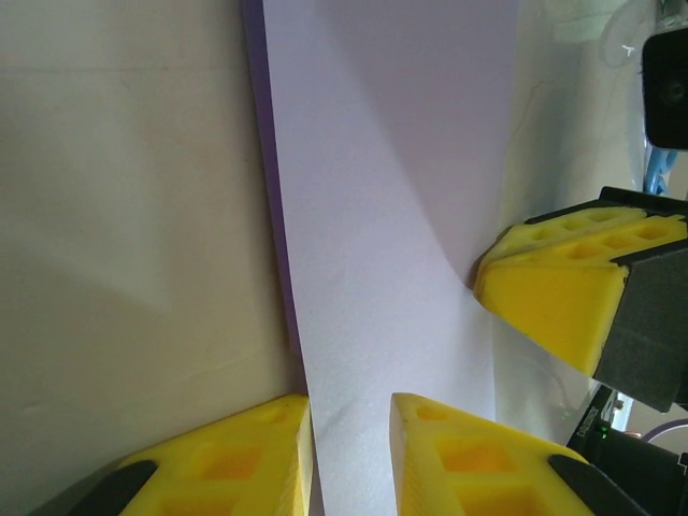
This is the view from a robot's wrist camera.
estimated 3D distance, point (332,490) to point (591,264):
9.5 cm
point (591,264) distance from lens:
11.9 cm
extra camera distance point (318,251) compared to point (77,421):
2.9 cm
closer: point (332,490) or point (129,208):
point (129,208)
